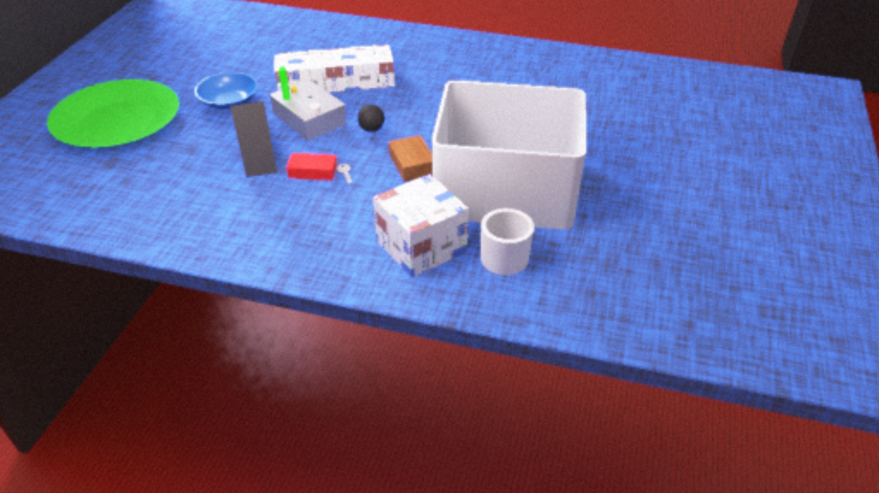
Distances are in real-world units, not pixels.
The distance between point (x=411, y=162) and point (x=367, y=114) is 13 cm.
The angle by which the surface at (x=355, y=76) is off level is 90 degrees.
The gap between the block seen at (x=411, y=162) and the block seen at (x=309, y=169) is 8 cm.
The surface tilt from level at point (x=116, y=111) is 1 degree.
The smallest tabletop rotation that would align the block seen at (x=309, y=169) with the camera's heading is 85 degrees.
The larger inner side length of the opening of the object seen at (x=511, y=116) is 19 cm.
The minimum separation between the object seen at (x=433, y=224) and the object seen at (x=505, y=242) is 2 cm.
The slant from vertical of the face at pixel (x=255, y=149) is 0 degrees.
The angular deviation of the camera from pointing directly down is 48 degrees.
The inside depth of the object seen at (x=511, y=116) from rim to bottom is 11 cm.
